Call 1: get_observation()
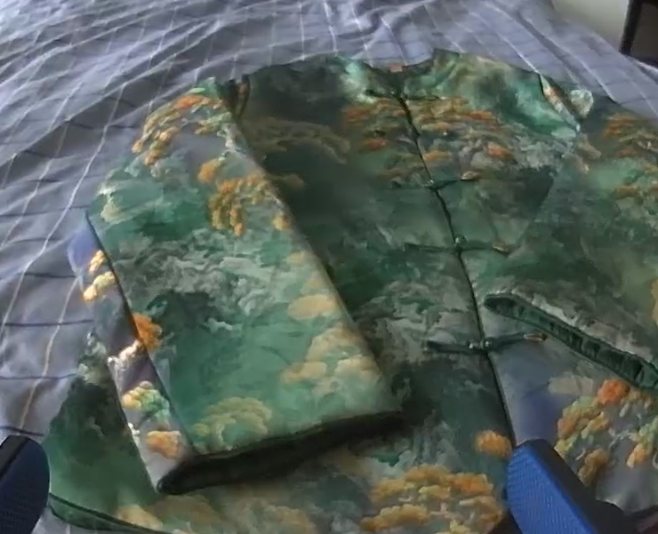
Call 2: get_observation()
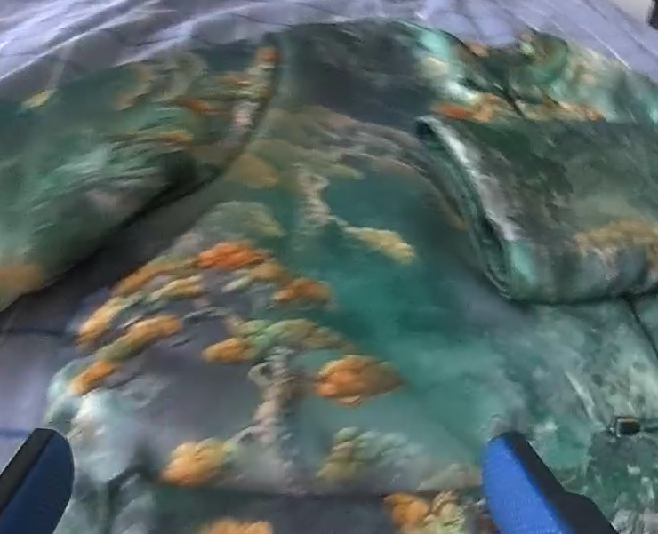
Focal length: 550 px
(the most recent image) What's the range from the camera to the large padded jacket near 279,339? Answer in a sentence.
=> Seen from the camera, the large padded jacket near 279,339 lies at a depth of 0.206 m.
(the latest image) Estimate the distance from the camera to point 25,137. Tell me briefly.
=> The z-distance from the camera to point 25,137 is 0.268 m.
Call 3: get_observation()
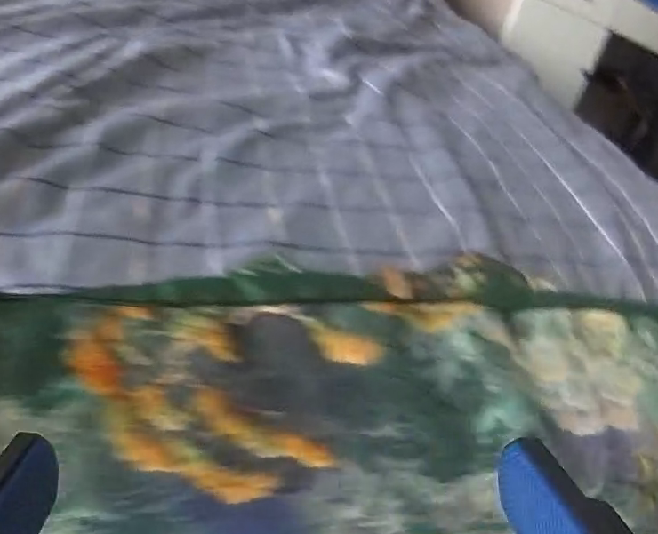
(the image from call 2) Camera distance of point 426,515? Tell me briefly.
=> Along the camera's viewing axis, point 426,515 is 0.159 m out.
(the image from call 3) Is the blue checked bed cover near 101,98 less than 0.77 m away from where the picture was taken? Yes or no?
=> Yes
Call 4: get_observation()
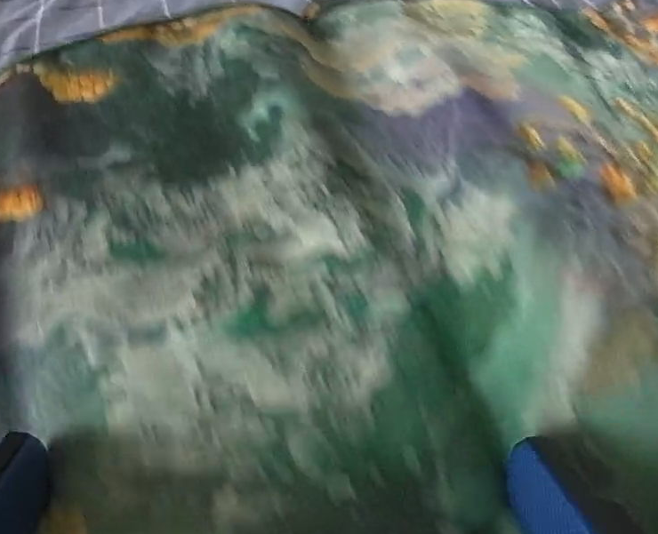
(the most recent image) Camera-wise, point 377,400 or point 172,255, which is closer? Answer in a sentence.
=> From the camera's viewpoint, the closer of point 377,400 and point 172,255 is point 377,400.
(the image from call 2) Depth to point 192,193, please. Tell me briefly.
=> The camera sees point 192,193 at a depth of 0.258 m.
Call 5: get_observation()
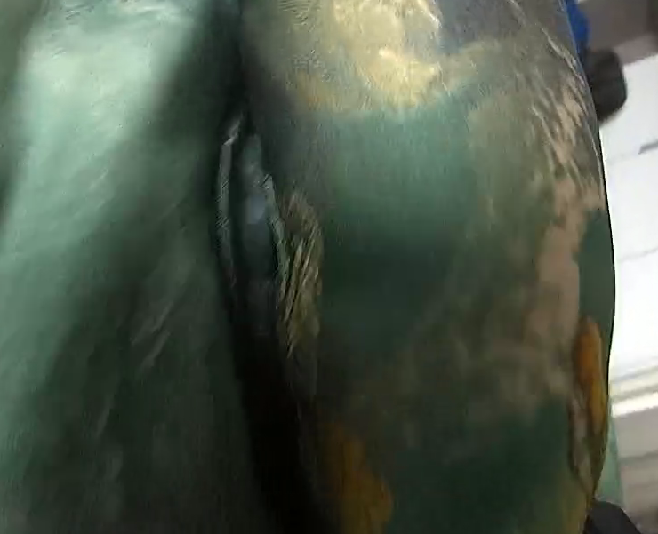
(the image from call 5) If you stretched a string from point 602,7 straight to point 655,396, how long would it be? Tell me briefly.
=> As the crow flies, point 602,7 to point 655,396 is 1.881 m.
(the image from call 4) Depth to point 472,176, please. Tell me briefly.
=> The distance from the camera to point 472,176 is 0.154 m.
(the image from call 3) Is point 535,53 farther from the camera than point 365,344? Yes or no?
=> Yes
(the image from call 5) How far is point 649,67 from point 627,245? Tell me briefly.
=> The distance of point 649,67 from point 627,245 is about 0.856 m.
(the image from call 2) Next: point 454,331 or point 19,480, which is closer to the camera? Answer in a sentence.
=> Comparing point 454,331 and point 19,480, the smaller distance from the camera belongs to point 19,480.
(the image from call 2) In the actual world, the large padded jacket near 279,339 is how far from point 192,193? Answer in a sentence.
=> In the real scene, the large padded jacket near 279,339 and point 192,193 are separated by 0.094 m, point to point.
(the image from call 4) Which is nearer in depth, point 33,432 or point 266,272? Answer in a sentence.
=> Of point 33,432 and point 266,272, the camera is closer to point 33,432.
